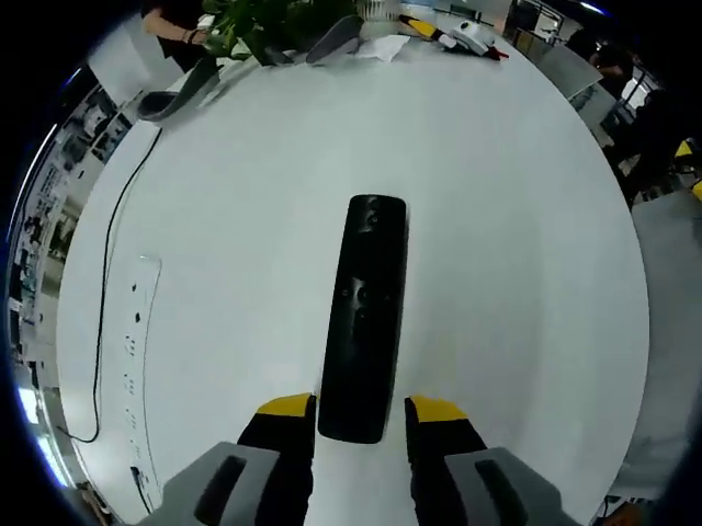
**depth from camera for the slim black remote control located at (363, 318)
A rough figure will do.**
approx. 12 centimetres

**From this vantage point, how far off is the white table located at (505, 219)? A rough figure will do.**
approx. 15 centimetres

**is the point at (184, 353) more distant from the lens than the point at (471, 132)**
no

